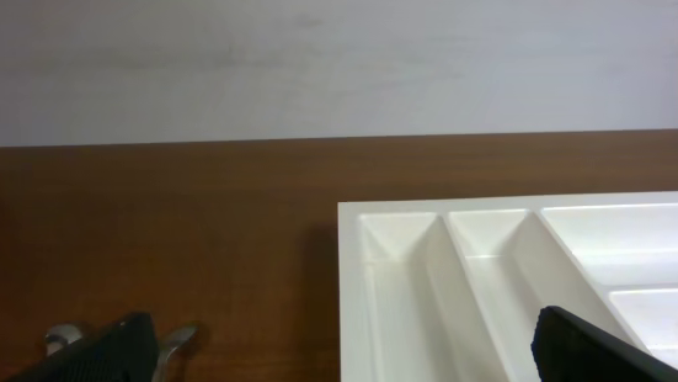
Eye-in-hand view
closer to viewer point [507, 86] vs point [470, 182] = point [470, 182]
sensor-to-point [448, 152] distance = 0.560 metres
distance camera to point [447, 328] = 0.299 metres
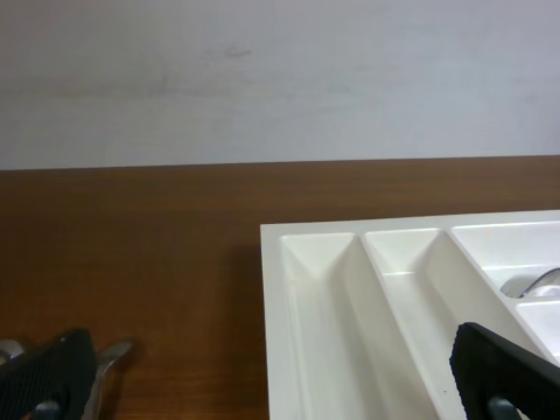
closer to viewer point [252, 333] vs point [159, 37] = point [252, 333]
sensor-to-point [18, 209] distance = 0.494 metres
distance camera to point [12, 305] = 0.343 metres
